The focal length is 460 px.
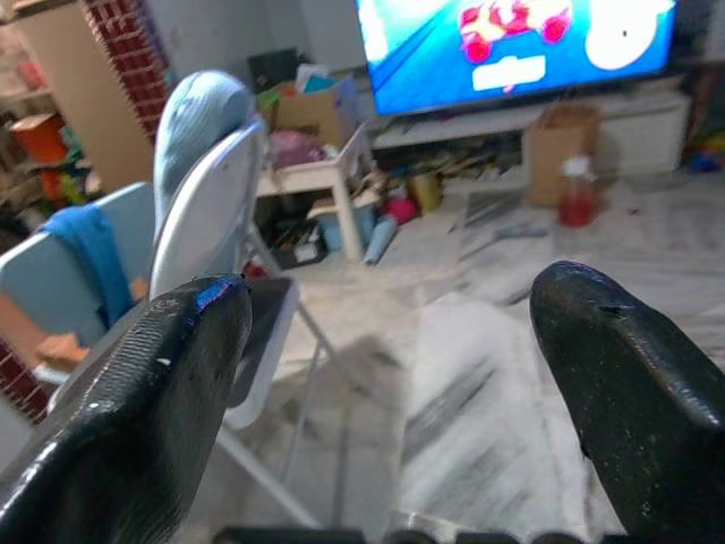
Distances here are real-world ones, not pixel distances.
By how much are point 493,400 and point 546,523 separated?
284 millimetres

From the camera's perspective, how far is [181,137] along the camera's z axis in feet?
1.98

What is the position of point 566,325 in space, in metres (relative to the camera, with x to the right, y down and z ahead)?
(0.037, 0.010, 0.086)

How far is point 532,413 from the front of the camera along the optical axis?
39.73 inches

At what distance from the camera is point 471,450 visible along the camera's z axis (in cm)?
96.5

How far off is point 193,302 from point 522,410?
1.06m

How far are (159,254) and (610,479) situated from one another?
1.737 ft

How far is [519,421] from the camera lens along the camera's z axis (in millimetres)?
1000

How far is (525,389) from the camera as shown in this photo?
1.07 metres

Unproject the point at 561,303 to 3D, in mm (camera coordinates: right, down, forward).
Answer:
(37, 6, 88)

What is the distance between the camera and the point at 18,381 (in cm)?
98.9

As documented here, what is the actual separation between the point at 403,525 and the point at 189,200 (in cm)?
70.8

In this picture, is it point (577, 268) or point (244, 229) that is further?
point (244, 229)

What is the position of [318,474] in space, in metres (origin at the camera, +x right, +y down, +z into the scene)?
(-0.103, 0.441, 0.998)

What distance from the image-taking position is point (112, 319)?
36.85 inches

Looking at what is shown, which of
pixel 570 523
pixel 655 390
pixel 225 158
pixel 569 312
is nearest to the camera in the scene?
pixel 655 390

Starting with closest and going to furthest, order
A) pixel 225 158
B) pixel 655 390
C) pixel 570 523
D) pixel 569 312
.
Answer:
pixel 655 390
pixel 569 312
pixel 225 158
pixel 570 523

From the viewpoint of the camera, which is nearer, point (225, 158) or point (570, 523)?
point (225, 158)

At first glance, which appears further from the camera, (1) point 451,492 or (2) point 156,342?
(1) point 451,492

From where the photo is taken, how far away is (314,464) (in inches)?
40.23

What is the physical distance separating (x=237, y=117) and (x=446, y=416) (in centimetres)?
76.5

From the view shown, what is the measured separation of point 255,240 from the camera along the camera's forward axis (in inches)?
38.67

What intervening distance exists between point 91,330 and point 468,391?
83.0 cm
